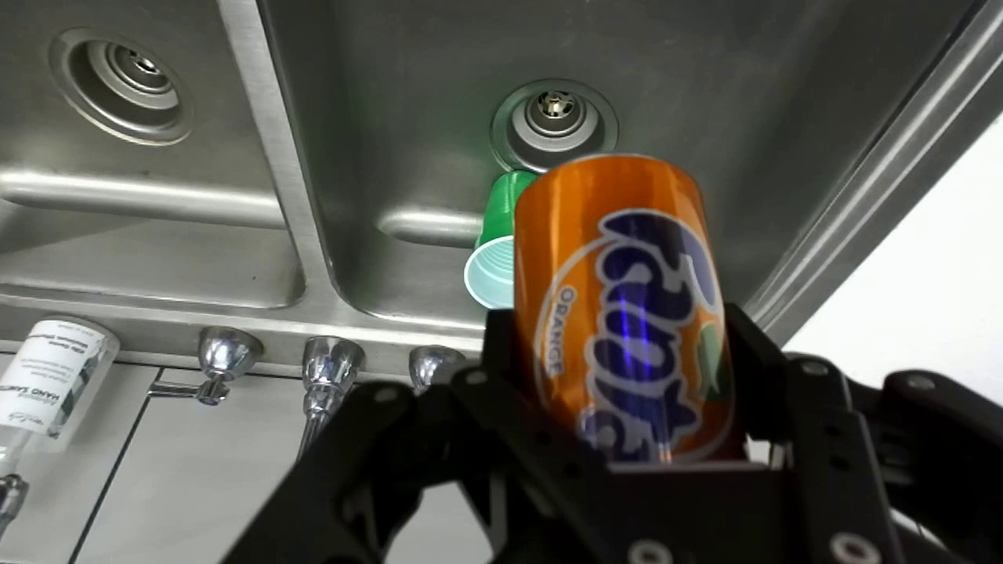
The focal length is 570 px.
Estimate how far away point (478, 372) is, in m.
0.123
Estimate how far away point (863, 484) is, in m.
0.081
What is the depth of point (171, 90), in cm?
53.2
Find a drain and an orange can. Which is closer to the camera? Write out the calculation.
Drain: pixel (554, 121), depth ≈ 54.4 cm
Orange can: pixel (619, 305), depth ≈ 13.1 cm
Comparison: 13.1 < 54.4
Closer to the camera: orange can
